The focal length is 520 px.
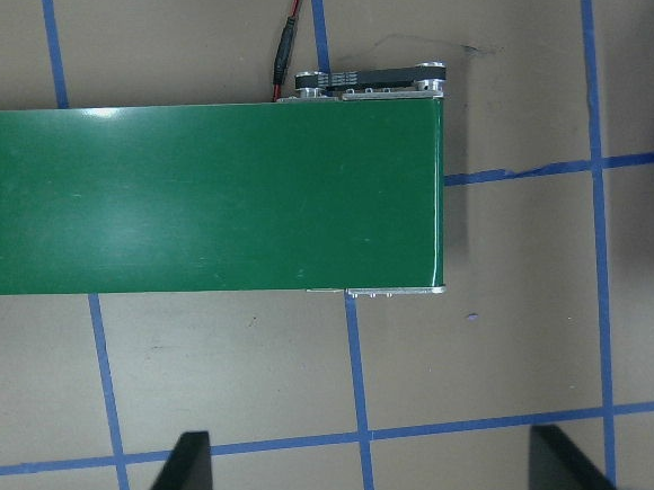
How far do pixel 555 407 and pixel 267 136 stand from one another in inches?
14.86

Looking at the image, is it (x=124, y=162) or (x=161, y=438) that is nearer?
(x=124, y=162)

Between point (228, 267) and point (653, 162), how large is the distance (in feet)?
1.30

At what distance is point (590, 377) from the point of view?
50.4 cm

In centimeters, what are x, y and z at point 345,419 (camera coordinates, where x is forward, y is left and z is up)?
(51.4, -1.8, -17.2)

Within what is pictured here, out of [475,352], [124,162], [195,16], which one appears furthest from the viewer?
[475,352]

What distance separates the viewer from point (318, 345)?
1.658ft

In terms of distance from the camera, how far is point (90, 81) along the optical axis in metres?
0.48

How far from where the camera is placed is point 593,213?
0.48 meters

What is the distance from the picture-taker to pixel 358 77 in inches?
16.45

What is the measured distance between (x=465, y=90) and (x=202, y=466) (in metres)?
0.42

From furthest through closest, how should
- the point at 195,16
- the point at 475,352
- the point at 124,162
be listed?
the point at 475,352 > the point at 195,16 > the point at 124,162

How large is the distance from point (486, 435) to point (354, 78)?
1.189ft

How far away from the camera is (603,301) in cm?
49.4

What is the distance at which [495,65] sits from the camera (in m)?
0.47

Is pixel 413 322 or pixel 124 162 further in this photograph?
pixel 413 322

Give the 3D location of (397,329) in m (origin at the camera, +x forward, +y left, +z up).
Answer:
(0.502, -0.068, -0.081)

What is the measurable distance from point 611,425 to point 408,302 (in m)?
0.24

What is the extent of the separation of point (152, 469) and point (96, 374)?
111mm

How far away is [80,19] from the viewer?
1.545ft

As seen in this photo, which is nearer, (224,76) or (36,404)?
(224,76)

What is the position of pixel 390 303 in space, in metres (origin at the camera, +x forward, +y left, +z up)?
(0.499, -0.061, -0.056)

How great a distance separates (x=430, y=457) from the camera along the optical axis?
1.699 ft
